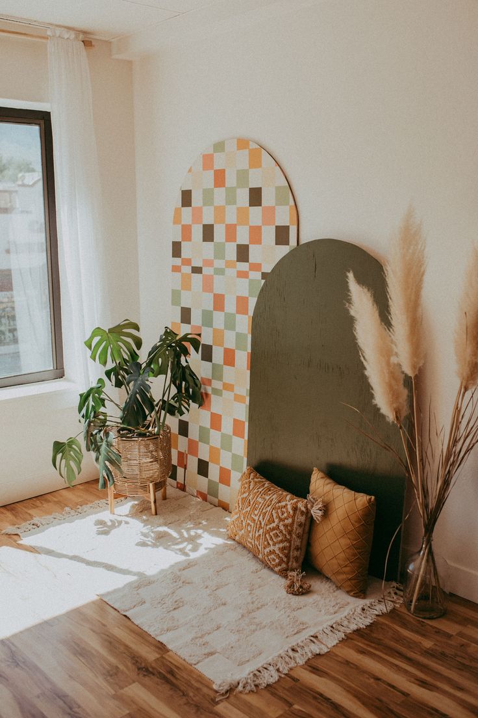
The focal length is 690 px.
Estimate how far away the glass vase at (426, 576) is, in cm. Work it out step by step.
Opposite edges: (422, 543), (440, 616)
Actual size ≈ 29.1 cm
Size in the image = √((440 - 422)² + (616 - 543)²) = 75 px
Distance from the camera = focal length × actual size / size in the image = 690 × 29.1 / 75 = 267.7 cm
